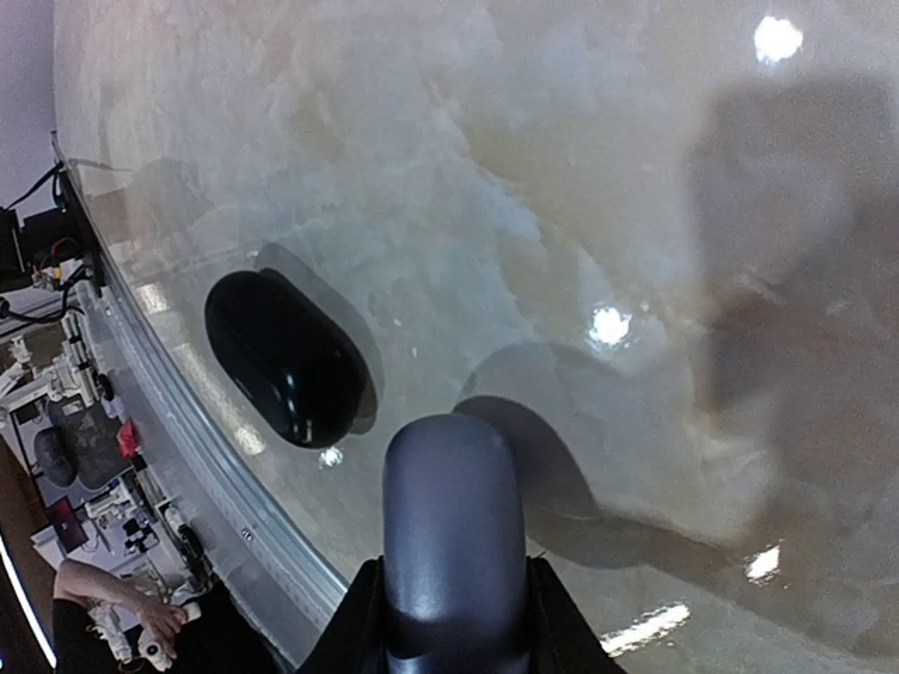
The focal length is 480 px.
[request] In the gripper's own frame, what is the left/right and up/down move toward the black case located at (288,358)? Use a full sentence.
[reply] To center the black case located at (288,358) on the tool axis, the gripper moves 44 millimeters to the left and 30 millimeters up.
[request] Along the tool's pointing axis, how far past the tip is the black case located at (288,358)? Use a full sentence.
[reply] Along where the gripper points, the separation between its tips and the black case located at (288,358) is 45 millimeters.
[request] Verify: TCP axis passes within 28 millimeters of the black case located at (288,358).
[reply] no
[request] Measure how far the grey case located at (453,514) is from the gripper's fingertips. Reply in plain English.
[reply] Straight-line range from the fingertips to the grey case located at (453,514): 27 millimeters.
